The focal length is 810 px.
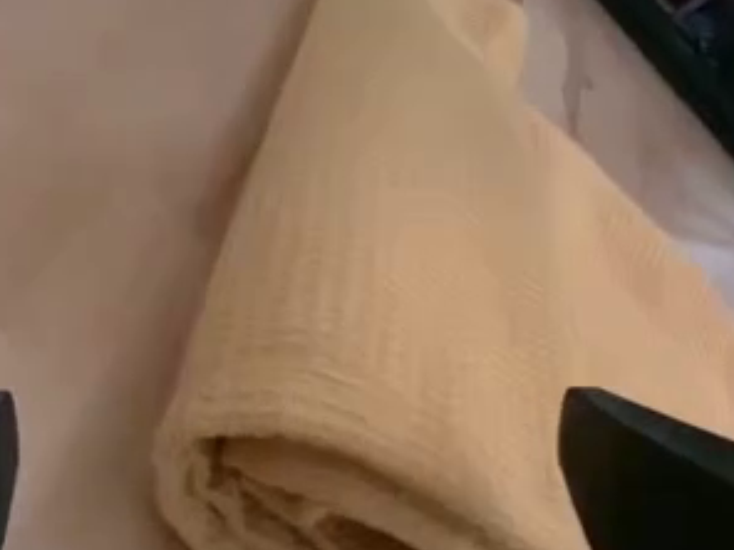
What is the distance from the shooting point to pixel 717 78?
599mm

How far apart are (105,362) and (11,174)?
38 mm

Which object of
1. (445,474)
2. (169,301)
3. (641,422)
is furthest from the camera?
(169,301)

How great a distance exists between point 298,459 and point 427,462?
19mm

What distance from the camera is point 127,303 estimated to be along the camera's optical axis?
0.466ft

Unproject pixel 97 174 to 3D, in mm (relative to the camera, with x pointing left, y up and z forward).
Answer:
(53, 20, 152)

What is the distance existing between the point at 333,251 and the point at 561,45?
13.89 inches

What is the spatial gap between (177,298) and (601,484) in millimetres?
85

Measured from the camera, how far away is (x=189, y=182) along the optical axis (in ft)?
0.564

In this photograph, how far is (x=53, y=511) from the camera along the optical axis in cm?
11.2

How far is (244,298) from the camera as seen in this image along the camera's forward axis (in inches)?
5.33

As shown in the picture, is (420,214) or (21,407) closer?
(21,407)

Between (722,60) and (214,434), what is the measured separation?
1.871 feet

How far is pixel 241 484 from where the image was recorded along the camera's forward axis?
124 mm

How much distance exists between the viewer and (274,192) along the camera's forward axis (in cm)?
16.1

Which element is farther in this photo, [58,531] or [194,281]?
[194,281]

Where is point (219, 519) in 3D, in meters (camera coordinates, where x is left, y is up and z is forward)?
(0.024, -0.039, 0.126)

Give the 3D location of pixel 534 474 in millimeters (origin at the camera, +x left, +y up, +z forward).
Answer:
(-27, -34, 142)

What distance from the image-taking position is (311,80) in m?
0.202

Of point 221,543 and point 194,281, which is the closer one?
point 221,543

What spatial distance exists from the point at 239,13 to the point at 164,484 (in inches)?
5.85

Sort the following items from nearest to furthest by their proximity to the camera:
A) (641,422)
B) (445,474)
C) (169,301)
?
(641,422), (445,474), (169,301)

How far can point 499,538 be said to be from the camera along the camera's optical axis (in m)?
0.126
